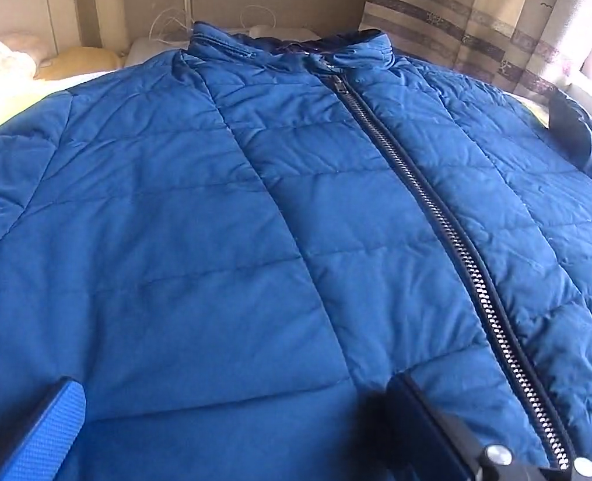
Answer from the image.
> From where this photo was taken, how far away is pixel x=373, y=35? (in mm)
302 mm
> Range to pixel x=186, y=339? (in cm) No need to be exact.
11 cm
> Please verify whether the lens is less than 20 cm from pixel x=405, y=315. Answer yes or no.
yes
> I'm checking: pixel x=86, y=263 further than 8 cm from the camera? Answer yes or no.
yes
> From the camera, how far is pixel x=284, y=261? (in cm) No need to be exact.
13 cm
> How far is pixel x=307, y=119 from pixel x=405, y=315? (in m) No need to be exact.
0.13 m
